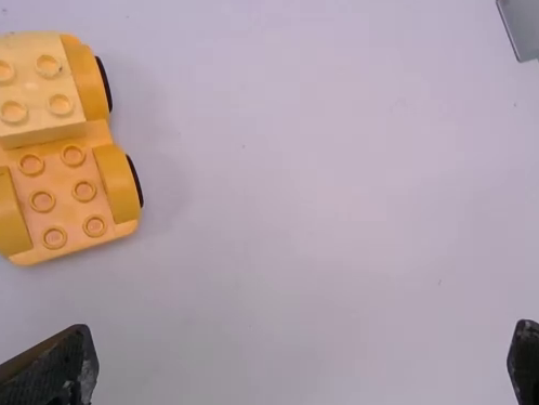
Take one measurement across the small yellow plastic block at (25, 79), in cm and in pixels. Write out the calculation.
True size ≈ 4.3 cm
Edges: (11, 33), (44, 141)
Size in the image = √((44 − 11)² + (141 − 33)²) = 113 px
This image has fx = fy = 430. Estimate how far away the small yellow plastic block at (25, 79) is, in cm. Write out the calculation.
Depth = focal length × true size / size in the image = 430 × 4.3 / 113 = 16.4 cm
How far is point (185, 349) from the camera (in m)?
0.208
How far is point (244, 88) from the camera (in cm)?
24.6
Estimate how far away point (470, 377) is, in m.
0.287
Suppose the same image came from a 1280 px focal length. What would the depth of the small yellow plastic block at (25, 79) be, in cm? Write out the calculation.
Depth = focal length × true size / size in the image = 1280 × 4.3 / 113 = 48.7 cm
